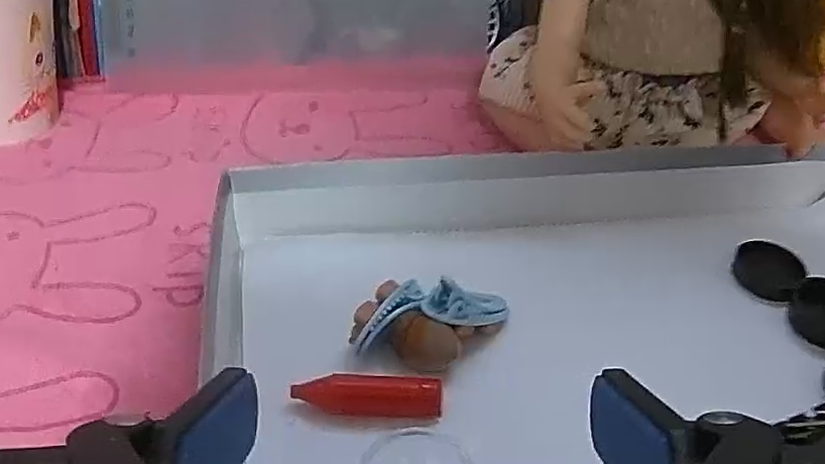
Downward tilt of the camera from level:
35°
